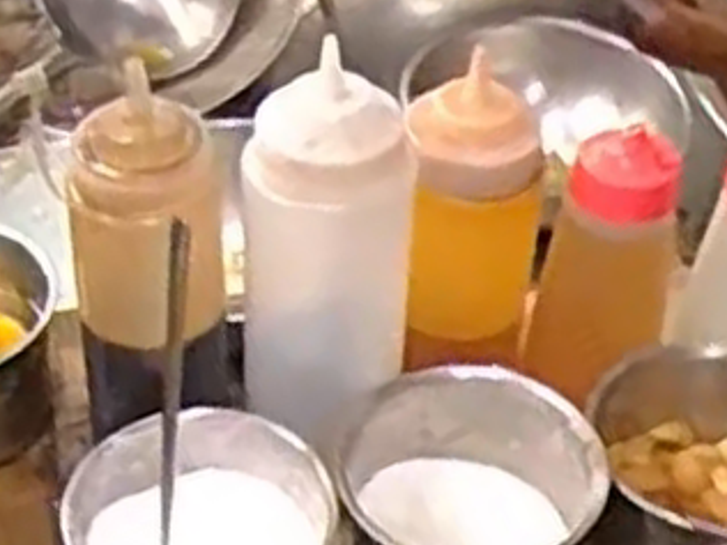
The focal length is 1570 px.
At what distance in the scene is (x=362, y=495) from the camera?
747 millimetres

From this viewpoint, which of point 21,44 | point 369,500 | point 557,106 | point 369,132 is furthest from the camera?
point 21,44

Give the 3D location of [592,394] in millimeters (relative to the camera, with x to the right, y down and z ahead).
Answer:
(113, 61, 790)

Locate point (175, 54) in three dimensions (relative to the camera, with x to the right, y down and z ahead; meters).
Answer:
(-0.132, -0.154, 1.105)

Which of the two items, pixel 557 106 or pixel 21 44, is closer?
pixel 557 106

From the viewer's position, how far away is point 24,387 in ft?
2.56

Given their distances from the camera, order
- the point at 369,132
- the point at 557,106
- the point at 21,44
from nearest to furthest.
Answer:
the point at 369,132 → the point at 557,106 → the point at 21,44

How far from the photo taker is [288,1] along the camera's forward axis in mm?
1083

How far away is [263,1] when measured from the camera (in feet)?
3.57

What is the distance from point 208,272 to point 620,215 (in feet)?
0.64

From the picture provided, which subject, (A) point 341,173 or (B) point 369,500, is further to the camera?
(B) point 369,500

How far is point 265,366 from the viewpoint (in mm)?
800

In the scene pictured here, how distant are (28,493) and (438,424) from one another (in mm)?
218

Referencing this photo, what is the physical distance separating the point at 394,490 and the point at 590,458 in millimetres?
100

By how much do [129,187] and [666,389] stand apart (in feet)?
0.98

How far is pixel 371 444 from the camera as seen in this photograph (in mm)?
751

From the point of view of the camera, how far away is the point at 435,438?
76.8 cm

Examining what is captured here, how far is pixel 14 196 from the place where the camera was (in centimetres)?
98.9

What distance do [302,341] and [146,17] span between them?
1.337 ft

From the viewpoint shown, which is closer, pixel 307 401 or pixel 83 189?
pixel 83 189

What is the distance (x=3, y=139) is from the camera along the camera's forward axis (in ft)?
3.30

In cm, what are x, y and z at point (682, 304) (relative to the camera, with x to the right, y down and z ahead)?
(15.9, 1.6, 80.0)

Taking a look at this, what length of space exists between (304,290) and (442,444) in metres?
0.10
